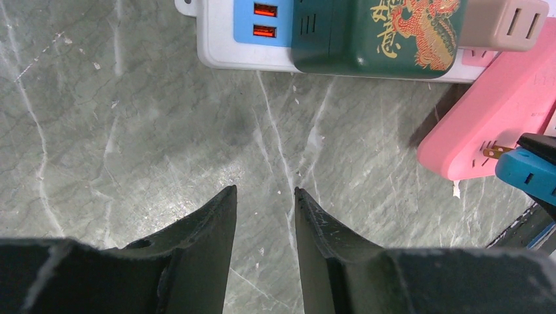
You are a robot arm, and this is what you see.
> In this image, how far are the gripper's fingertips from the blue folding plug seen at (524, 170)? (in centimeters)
14.9
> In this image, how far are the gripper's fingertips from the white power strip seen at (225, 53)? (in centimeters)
7.4
